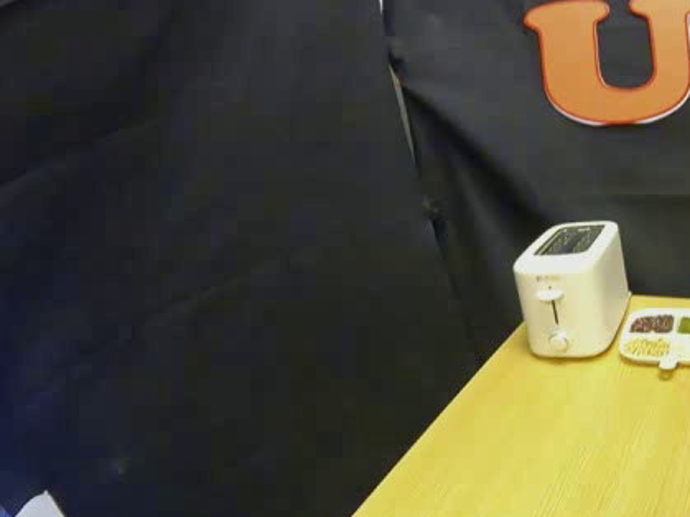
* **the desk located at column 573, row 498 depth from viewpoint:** 39.3cm.
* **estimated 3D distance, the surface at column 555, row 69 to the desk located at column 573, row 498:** 75.2cm.
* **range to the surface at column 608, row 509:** 36.3cm.
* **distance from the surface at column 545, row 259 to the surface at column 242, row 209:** 43.1cm.
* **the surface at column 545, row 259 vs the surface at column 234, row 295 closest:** The surface at column 545, row 259.
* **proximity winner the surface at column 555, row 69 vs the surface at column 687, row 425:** The surface at column 687, row 425.
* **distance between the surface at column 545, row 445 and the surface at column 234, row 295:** 48.3cm.
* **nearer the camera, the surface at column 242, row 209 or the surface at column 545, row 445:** The surface at column 545, row 445.
